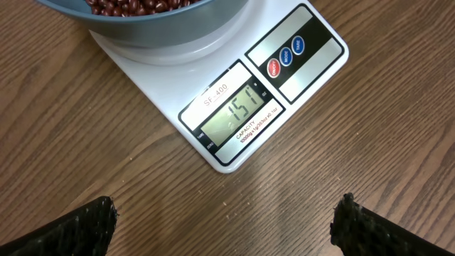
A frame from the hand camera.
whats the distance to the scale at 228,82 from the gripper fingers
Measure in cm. 11.0 centimeters
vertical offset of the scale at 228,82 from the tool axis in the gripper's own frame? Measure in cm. 2.5 centimeters up
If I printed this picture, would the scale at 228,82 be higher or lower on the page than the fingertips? higher
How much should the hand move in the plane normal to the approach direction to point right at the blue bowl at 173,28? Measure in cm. 2.8 centimeters left, then 6.7 centimeters up
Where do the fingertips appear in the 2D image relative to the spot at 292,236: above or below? above
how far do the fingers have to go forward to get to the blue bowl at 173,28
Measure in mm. 59 millimeters
